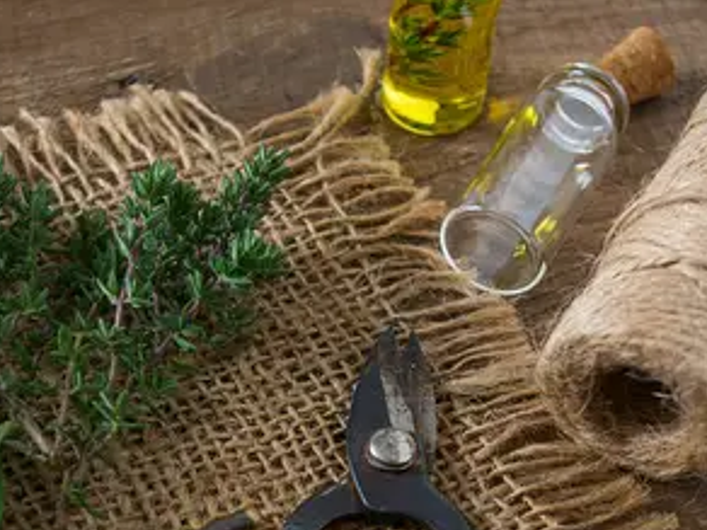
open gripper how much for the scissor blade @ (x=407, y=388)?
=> 1.3 cm, roughly.
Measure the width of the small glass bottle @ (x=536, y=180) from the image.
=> Looks like 3.1 cm.
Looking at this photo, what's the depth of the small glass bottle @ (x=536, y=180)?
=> 61.3 cm from the camera.
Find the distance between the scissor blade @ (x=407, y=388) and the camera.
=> It's about 56.0 cm away.
